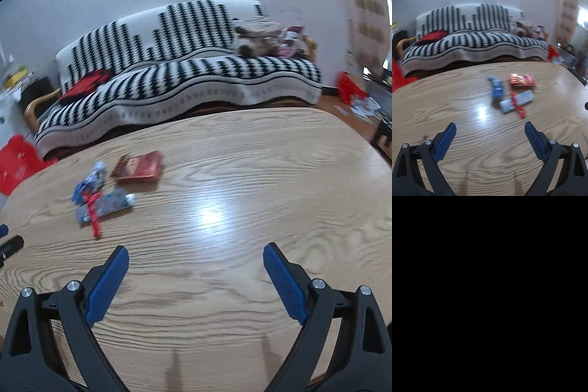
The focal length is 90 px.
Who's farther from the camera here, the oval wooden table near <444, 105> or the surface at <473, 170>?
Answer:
the oval wooden table near <444, 105>
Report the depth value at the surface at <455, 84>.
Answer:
12.4 in
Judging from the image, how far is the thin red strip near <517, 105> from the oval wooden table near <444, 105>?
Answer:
8.4 in
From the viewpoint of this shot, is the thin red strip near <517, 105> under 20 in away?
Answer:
yes
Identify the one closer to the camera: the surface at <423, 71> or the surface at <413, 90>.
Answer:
the surface at <413, 90>
